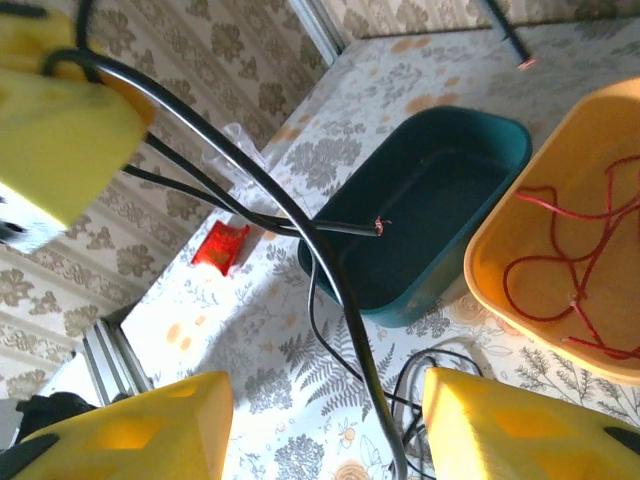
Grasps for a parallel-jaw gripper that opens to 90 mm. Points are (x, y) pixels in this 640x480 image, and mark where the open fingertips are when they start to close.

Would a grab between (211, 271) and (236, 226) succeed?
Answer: Yes

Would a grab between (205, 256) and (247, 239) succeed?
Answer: No

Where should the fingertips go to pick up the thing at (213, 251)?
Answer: [[209, 271], [236, 224]]

